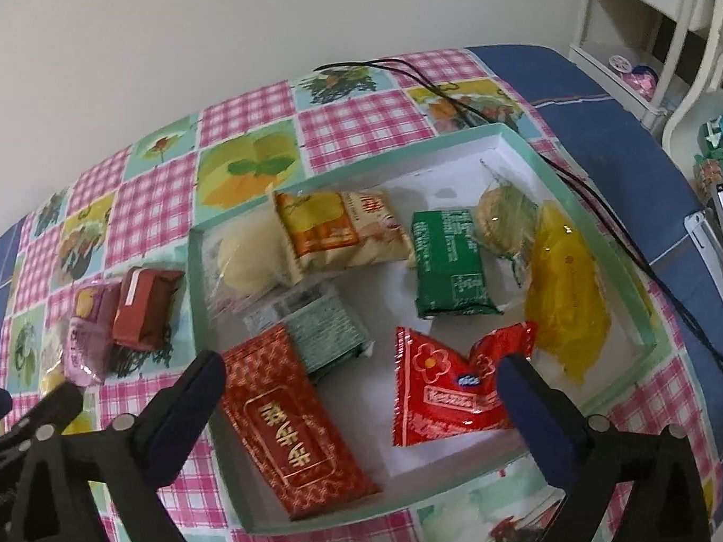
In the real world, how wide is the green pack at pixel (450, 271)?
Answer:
4.3 cm
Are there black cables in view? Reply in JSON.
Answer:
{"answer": "yes"}
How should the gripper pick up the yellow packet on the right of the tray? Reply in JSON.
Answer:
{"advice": "Grip it gently around the middle, as the soft wrapper could tear or its contents get crushed."}
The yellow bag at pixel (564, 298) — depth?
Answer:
15.6 cm
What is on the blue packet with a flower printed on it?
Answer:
That flowered packet is red, with white lettering.
